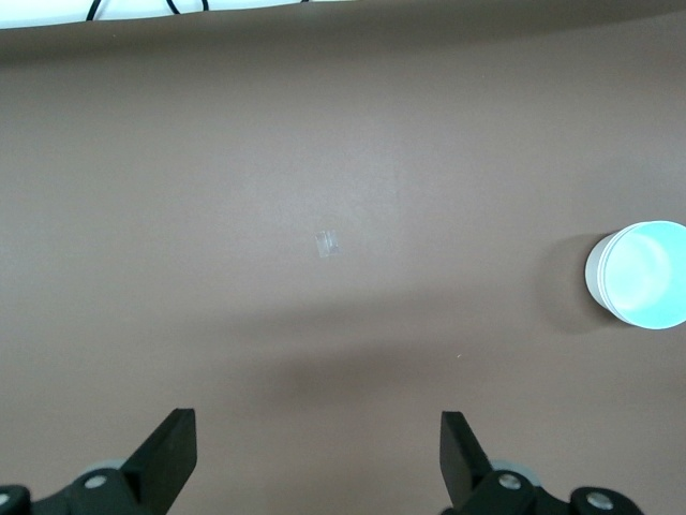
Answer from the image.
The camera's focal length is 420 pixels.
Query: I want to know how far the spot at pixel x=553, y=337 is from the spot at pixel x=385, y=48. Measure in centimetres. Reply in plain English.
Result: Taking depth into account, the spot at pixel x=553, y=337 and the spot at pixel x=385, y=48 are 40.3 centimetres apart.
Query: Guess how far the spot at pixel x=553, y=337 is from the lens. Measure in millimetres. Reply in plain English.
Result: The spot at pixel x=553, y=337 sits 512 millimetres from the camera.
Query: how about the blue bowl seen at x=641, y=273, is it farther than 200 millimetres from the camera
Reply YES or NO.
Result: YES.
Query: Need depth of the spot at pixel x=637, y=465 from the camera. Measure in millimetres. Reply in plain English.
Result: From the viewpoint of this photo, the spot at pixel x=637, y=465 is 527 millimetres away.
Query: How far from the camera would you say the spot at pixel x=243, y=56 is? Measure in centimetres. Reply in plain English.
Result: The depth of the spot at pixel x=243, y=56 is 47.8 centimetres.
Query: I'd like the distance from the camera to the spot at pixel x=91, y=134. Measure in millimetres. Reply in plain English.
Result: The camera sees the spot at pixel x=91, y=134 at a depth of 481 millimetres.
